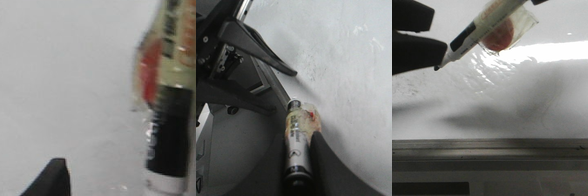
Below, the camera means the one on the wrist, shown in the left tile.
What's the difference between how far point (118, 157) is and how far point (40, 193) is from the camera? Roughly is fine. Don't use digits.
one hundred forty millimetres
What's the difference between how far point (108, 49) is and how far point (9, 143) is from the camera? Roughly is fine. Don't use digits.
forty-nine millimetres
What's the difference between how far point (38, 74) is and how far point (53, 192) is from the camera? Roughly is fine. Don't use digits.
one hundred fifty-eight millimetres
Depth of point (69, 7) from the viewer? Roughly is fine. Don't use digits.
two hundred eighty-eight millimetres
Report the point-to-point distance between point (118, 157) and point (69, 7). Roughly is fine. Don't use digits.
one hundred twelve millimetres
